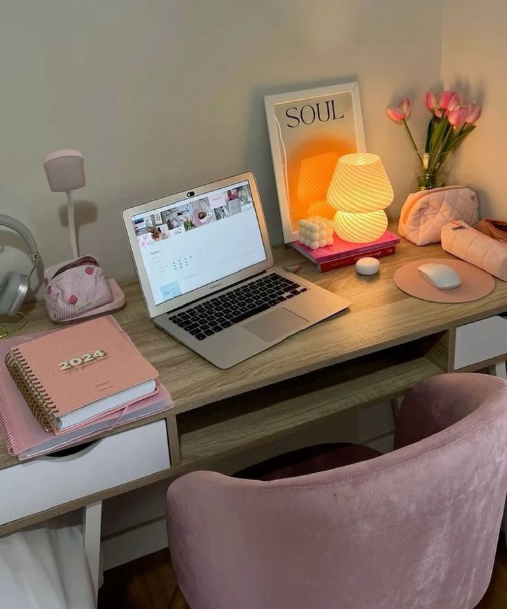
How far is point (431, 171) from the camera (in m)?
1.670
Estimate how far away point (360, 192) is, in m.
1.485
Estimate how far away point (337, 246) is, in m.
1.499
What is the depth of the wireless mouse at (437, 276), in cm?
134.8
